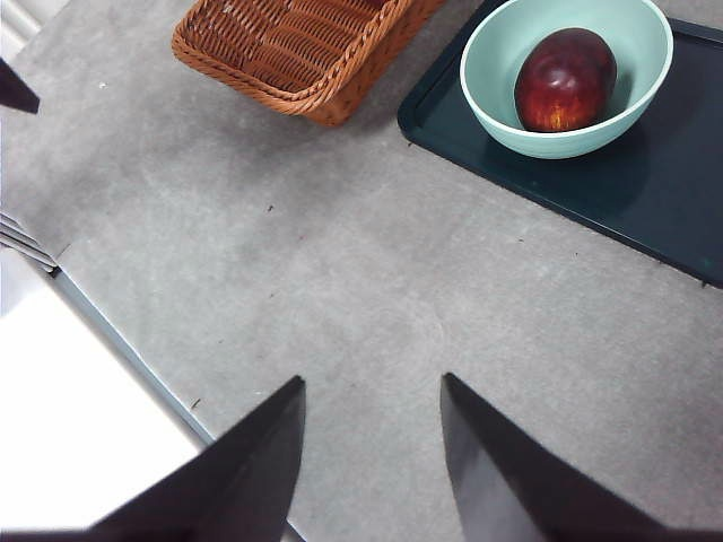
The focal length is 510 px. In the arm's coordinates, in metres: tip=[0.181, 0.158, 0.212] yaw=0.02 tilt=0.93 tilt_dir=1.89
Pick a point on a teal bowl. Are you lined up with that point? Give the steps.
Teal bowl: pixel (487, 67)
Going straight down, the gripper lands at: (493, 480)
Offset right in the picture ≈ 0.031 m
Offset up in the picture ≈ 0.250 m
Picture right, in the arm's axes = (cos(yaw), sin(yaw)) = (cos(0.02), sin(0.02)) = (1.000, 0.020)
Picture up, in the arm's axes = (-sin(yaw), cos(yaw)) = (-0.020, 1.000)
Move = offset right · picture right + offset up · picture up = 0.031 · (1.000, 0.020) + 0.250 · (-0.020, 1.000) = (0.026, 0.251) m
Goal = tip + move = (0.181, 0.158) + (0.026, 0.251) = (0.207, 0.409) m
Length of the move = √(0.026² + 0.251²) = 0.252 m
Lined up (within 0.02 m)? 0.252 ≥ 0.02, so no
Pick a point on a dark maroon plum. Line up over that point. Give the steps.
Dark maroon plum: pixel (565, 80)
Going straight down, the gripper lands at: (493, 480)
Offset right in the picture ≈ 0.073 m
Offset up in the picture ≈ 0.208 m
Picture right, in the arm's axes = (cos(yaw), sin(yaw)) = (cos(0.02), sin(0.02)) = (1.000, 0.020)
Picture up, in the arm's axes = (-sin(yaw), cos(yaw)) = (-0.020, 1.000)
Move = offset right · picture right + offset up · picture up = 0.073 · (1.000, 0.020) + 0.208 · (-0.020, 1.000) = (0.069, 0.209) m
Goal = tip + move = (0.181, 0.158) + (0.069, 0.209) = (0.250, 0.367) m
Length of the move = √(0.069² + 0.209²) = 0.220 m
Lined up already (within 0.02 m)? 0.220 ≥ 0.02, so no
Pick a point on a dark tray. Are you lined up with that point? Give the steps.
Dark tray: pixel (633, 192)
Going straight down, the gripper lands at: (493, 480)
Offset right in the picture ≈ 0.103 m
Offset up in the picture ≈ 0.162 m
Picture right, in the arm's axes = (cos(yaw), sin(yaw)) = (cos(0.02), sin(0.02)) = (1.000, 0.020)
Picture up, in the arm's axes = (-sin(yaw), cos(yaw)) = (-0.020, 1.000)
Move = offset right · picture right + offset up · picture up = 0.103 · (1.000, 0.020) + 0.162 · (-0.020, 1.000) = (0.100, 0.164) m
Goal = tip + move = (0.181, 0.158) + (0.100, 0.164) = (0.281, 0.322) m
Length of the move = √(0.100² + 0.164²) = 0.192 m
Lined up (within 0.02 m)? 0.192 ≥ 0.02, so no
